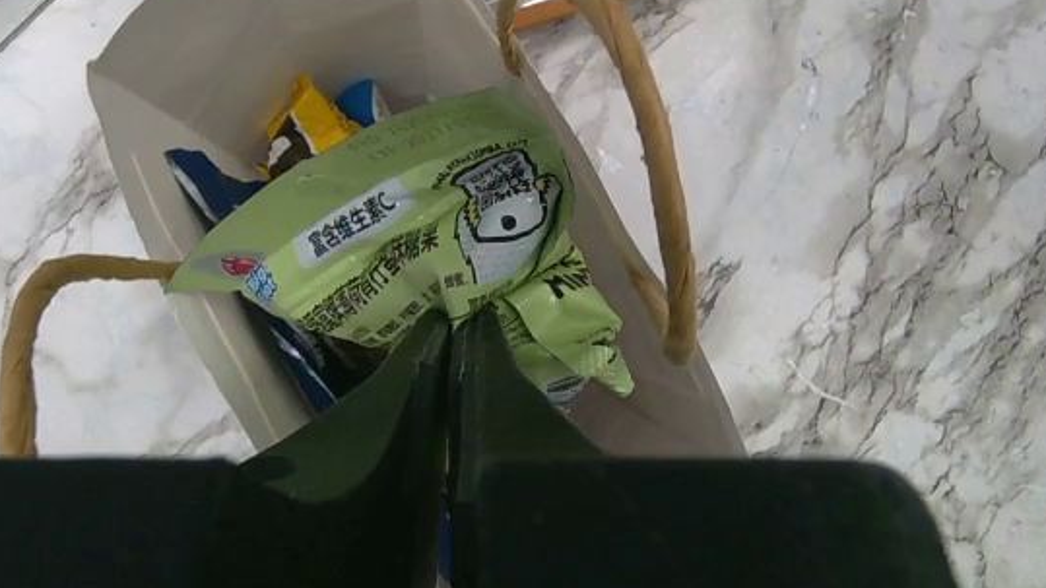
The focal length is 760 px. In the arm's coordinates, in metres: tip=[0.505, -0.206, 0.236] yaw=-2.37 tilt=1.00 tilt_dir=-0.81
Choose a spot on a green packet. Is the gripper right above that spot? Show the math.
Green packet: at (439, 206)
Going straight down, the gripper lands at: (467, 326)
Gap right in the image ~ -0.002 m
Gap up in the image ~ 0.022 m
Image right, in the arm's axes = (cos(yaw), sin(yaw)) = (cos(-2.37), sin(-2.37)) = (-0.717, -0.697)
Image up, in the arm's axes = (-sin(yaw), cos(yaw)) = (0.697, -0.717)
Move = gap right * image right + gap up * image up = -0.002 * (-0.717, -0.697) + 0.022 * (0.697, -0.717) = (0.017, -0.014) m
Goal = tip + move = (0.505, -0.206) + (0.017, -0.014) = (0.522, -0.220) m
Distance to move = sqrt(0.017**2 + (-0.014)**2) = 0.022 m
Lined up (within 0.02 m)? 0.022 >= 0.02, so no
